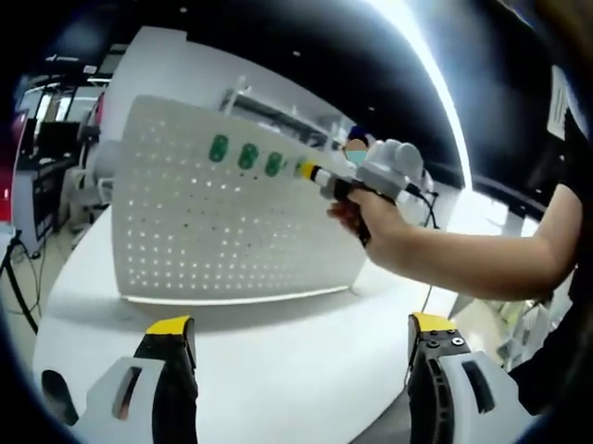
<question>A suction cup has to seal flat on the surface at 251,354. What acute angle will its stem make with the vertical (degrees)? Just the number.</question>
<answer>0</answer>
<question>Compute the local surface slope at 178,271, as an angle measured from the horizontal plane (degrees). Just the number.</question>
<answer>90</answer>
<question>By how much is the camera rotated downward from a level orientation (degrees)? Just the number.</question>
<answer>13</answer>
